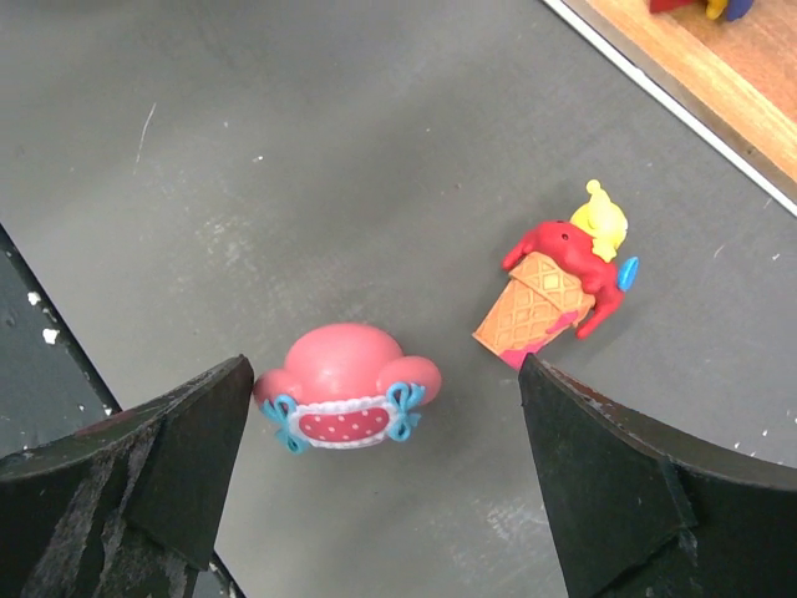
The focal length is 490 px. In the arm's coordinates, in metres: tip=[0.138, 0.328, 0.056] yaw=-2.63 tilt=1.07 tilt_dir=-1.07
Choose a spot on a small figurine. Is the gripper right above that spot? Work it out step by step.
Small figurine: pixel (343, 389)
Going straight down, the gripper lands at: (386, 369)
Error right in the picture ≈ -0.012 m
Error up in the picture ≈ -0.006 m
Picture right, in the arm's axes = (cos(yaw), sin(yaw)) = (cos(-2.63), sin(-2.63)) = (-0.872, -0.490)
Picture up, in the arm's axes = (-sin(yaw), cos(yaw)) = (0.490, -0.872)
Move = error right × picture right + error up × picture up = -0.012 × (-0.872, -0.490) + (-0.006) × (0.490, -0.872) = (0.008, 0.011) m
Goal = tip + move = (0.138, 0.328) + (0.008, 0.011) = (0.146, 0.339) m
Distance to move = √(0.008² + 0.011²) = 0.014 m
Lined up (within 0.02 m)? 0.014 < 0.02, so yes
